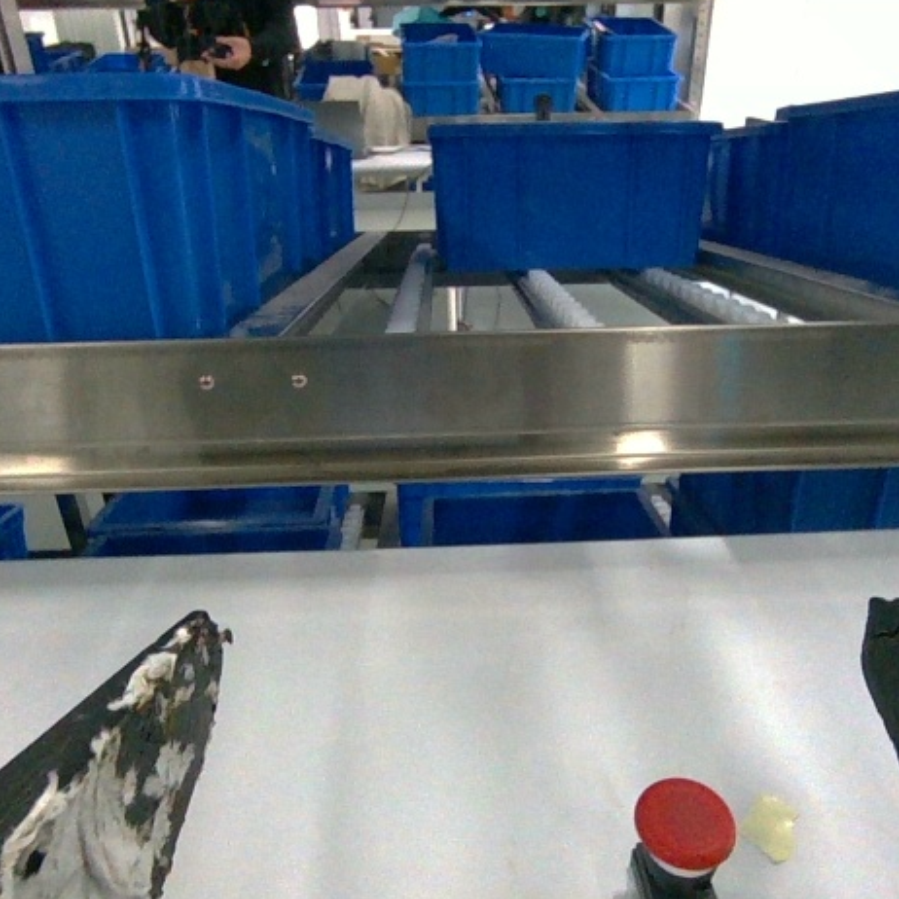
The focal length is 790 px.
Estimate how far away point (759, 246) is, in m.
0.972
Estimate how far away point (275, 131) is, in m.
0.679
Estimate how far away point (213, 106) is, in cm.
48.6
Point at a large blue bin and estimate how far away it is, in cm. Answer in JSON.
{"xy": [438, 503], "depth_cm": 118.0}
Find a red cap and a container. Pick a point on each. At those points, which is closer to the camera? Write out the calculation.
Red cap: at (685, 824), depth: about 30.0 cm
Container: at (551, 195), depth: about 93.1 cm
Comparison: 30.0 < 93.1
Answer: red cap
